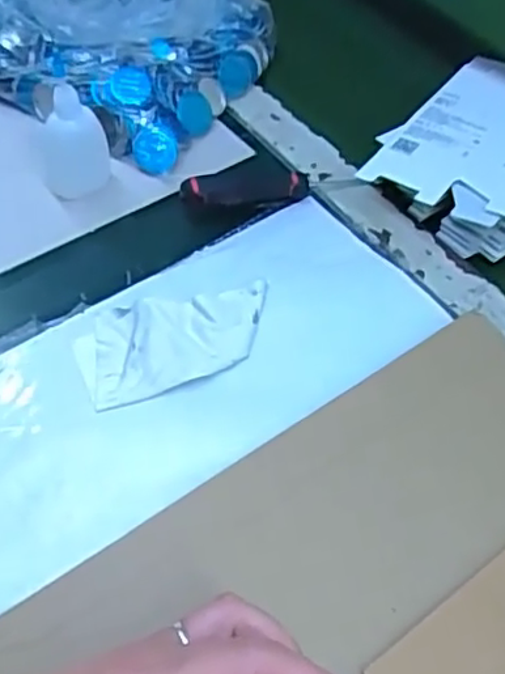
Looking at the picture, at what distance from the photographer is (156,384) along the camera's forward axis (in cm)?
46.0

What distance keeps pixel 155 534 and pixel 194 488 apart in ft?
0.103

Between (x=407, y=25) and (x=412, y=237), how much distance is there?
1.206 feet

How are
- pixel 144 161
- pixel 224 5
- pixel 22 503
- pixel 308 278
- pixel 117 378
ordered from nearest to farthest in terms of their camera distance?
1. pixel 22 503
2. pixel 117 378
3. pixel 308 278
4. pixel 144 161
5. pixel 224 5

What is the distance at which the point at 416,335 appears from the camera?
481mm

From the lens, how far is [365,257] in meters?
0.527

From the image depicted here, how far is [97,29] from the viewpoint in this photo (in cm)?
59.3

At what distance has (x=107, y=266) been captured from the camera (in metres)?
0.530

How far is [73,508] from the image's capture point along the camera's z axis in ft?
1.347

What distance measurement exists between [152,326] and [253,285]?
7.0cm

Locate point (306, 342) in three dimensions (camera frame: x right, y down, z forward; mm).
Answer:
(34, 3, 480)

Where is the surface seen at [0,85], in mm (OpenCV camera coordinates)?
(-196, -196, 617)

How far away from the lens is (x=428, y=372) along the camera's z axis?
45.9cm

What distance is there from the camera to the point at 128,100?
1.900ft

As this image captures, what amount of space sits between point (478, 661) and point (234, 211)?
325 millimetres

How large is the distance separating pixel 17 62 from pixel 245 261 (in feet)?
0.855

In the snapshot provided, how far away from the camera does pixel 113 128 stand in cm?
58.7

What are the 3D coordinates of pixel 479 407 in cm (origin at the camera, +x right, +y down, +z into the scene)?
(13.3, 4.1, 44.6)

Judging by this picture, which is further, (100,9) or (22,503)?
(100,9)

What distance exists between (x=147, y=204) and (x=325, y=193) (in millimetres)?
131

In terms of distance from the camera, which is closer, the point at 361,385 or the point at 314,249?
the point at 361,385

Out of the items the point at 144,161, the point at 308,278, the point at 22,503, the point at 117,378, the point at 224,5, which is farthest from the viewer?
the point at 224,5

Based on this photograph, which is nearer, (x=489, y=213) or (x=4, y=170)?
(x=489, y=213)
